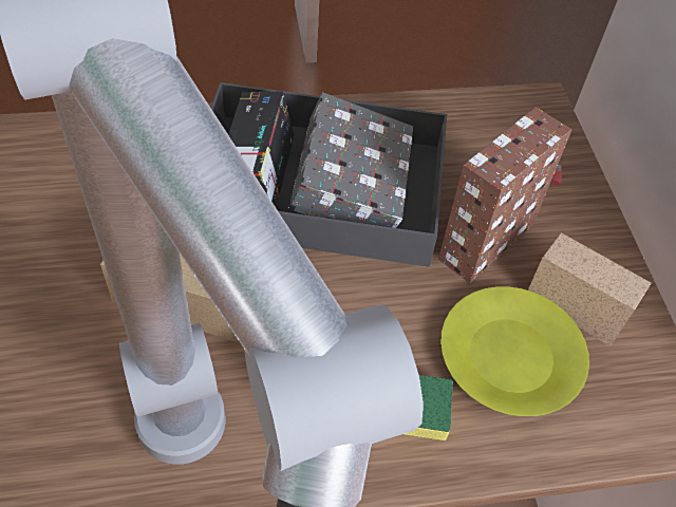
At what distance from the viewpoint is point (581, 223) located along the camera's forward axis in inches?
49.58

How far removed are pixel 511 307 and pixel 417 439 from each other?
252 mm

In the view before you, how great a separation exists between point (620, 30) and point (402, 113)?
0.41 meters

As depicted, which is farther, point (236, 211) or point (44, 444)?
point (44, 444)

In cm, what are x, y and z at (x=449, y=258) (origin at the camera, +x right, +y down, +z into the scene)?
(16.7, 0.7, 117.5)

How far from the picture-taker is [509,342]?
1112 millimetres

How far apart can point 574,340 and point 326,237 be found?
38.4 cm

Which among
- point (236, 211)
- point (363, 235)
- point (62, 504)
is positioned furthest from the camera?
point (363, 235)

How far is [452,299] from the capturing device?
115.6 centimetres

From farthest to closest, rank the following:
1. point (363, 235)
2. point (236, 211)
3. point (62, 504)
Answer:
point (363, 235) > point (62, 504) > point (236, 211)

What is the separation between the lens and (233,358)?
3.530 feet

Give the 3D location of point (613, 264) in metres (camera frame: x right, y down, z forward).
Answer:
(0.382, 0.015, 1.087)

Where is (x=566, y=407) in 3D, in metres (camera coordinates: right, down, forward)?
(0.310, 0.208, 1.060)

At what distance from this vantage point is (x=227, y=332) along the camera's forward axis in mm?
1076

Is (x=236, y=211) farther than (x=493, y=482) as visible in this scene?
No

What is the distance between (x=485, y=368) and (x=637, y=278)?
9.53 inches

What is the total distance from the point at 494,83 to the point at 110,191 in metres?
2.49

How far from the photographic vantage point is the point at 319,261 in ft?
3.88

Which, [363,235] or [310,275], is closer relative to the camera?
[310,275]

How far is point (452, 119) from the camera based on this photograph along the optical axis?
1.39m

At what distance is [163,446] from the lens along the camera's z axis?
0.96 m

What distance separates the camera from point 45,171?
126.0 centimetres

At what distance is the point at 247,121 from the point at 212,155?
765 mm
